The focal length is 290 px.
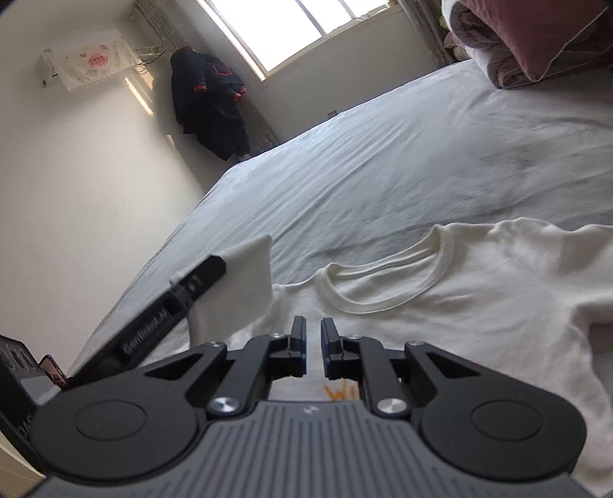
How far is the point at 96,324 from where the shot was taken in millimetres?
1280

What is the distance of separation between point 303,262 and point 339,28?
7.376 ft

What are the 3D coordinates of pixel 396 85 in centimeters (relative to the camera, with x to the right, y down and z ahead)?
(68.5, -132.0, 186.7)

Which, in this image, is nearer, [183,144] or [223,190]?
[223,190]

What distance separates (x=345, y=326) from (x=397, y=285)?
6.8 cm

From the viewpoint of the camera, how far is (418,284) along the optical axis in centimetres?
25.4

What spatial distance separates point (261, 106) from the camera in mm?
2332

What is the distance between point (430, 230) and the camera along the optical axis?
31.1 cm

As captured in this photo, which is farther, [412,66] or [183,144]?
[183,144]

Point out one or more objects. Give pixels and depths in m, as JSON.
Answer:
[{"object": "bed", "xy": [383, 160], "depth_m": 0.543}, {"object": "cream T-shirt", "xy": [479, 291], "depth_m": 0.204}]

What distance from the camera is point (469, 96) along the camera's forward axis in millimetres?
556

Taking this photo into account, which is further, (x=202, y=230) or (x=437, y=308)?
(x=202, y=230)

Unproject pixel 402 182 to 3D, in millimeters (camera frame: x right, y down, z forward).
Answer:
(150, -115, 431)

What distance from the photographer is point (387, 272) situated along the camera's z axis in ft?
0.974

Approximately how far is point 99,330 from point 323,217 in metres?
1.001

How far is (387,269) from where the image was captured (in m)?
0.302

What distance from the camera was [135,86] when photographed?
1.832 m

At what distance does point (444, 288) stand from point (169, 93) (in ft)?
9.057
